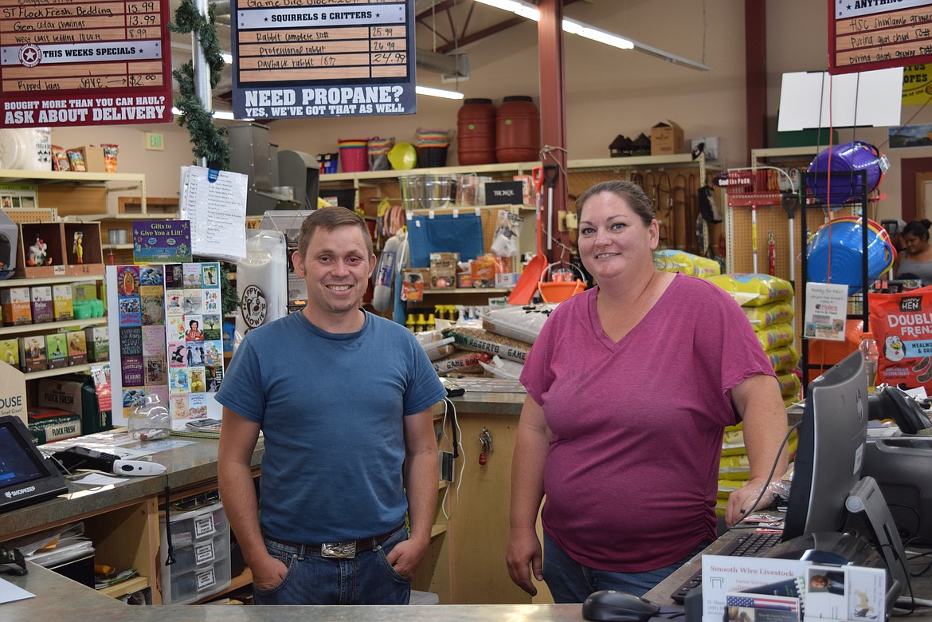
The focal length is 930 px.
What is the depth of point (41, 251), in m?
7.094
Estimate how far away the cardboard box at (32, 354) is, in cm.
705.1
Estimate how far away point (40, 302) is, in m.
7.070
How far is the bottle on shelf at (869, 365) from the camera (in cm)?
484.8
